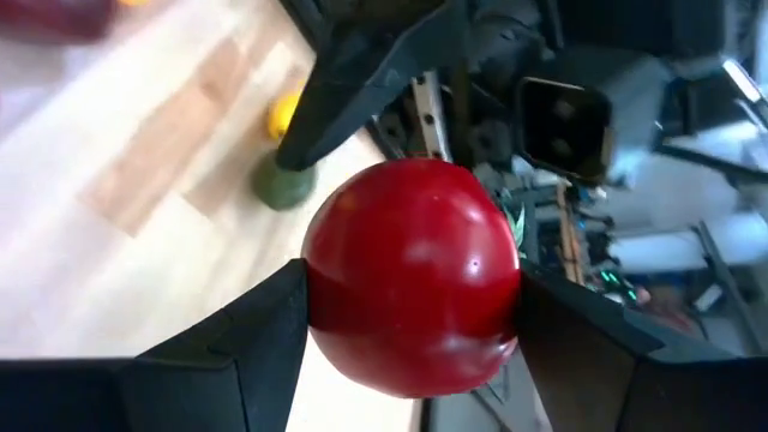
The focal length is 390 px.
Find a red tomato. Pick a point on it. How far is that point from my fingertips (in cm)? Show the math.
Where the fingertips would meet: pixel (419, 280), depth ≈ 10.9 cm
Red tomato: pixel (409, 252), depth ≈ 9.0 cm
Ahead = object depth - fingertip depth = 9.0 - 10.9 = -1.9 cm
Right of the fingertips ≈ -0.4 cm
Down from the fingertips ≈ -1.0 cm
Total distance = √(ahead² + right² + down²) = √((-1.9)² + (-0.4)² + (-1.0)²) = 2.2 cm
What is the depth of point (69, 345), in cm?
22.0
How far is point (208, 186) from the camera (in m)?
0.32
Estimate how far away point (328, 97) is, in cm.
13.2
